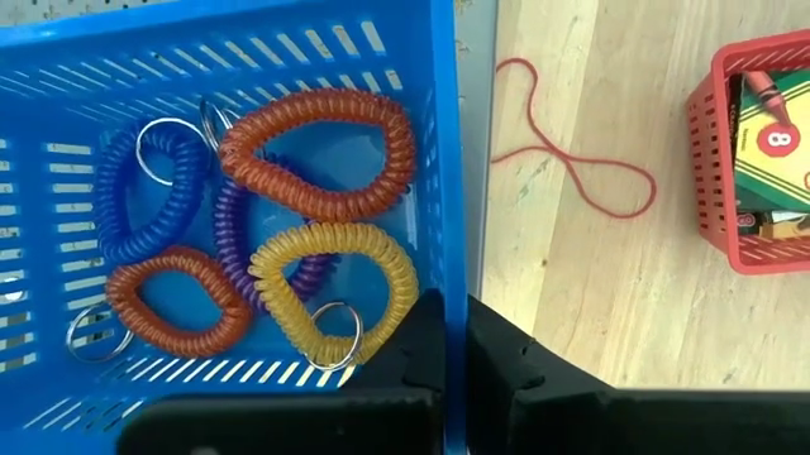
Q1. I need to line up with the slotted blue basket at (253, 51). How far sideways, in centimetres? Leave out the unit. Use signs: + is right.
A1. -6.2

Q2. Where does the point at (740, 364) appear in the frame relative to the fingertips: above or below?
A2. below

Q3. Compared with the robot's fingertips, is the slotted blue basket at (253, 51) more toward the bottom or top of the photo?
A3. top

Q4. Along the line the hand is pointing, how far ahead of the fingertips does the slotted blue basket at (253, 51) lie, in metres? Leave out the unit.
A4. 0.051

